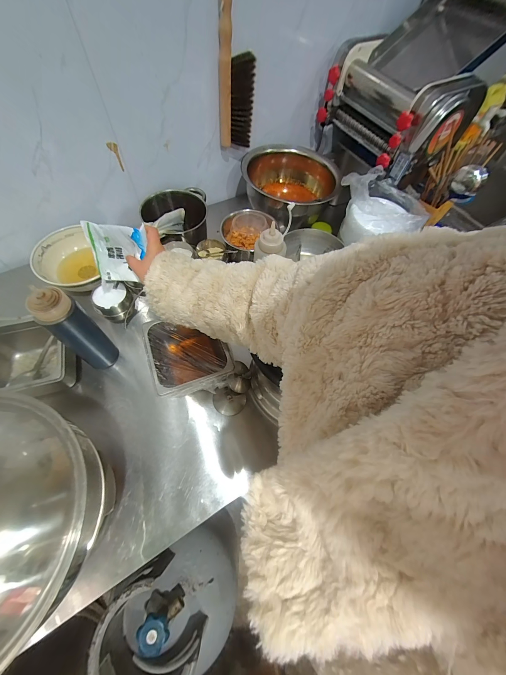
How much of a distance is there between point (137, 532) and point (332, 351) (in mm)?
493

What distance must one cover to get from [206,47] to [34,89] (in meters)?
0.399

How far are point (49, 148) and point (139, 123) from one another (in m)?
0.220

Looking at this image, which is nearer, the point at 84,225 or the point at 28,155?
the point at 84,225

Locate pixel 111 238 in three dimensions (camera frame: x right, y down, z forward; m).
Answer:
(-0.271, -0.189, 0.489)

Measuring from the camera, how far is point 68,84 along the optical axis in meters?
0.537

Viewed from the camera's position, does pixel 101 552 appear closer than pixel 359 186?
Yes

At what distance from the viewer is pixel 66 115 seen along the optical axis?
564 millimetres

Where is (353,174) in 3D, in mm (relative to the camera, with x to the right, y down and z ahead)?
(252, -410, 641)

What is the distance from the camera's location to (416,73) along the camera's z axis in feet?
2.517

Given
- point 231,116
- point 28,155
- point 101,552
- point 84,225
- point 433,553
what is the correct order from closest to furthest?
point 433,553 < point 101,552 < point 84,225 < point 28,155 < point 231,116

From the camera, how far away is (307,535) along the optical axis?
14.2cm

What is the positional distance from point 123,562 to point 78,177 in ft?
2.794

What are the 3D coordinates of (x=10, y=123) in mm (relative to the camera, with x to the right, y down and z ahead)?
(-499, -441, 526)

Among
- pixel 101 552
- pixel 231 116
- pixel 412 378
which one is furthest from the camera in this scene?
pixel 231 116

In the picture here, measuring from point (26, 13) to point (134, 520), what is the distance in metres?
0.920

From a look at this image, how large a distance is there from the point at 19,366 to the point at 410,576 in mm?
756

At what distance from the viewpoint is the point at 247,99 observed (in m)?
0.692

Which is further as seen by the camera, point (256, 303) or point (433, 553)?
point (256, 303)

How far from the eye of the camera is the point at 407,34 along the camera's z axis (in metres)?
0.685

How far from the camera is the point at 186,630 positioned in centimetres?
55.4

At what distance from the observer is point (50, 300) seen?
417mm

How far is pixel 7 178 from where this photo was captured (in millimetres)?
586
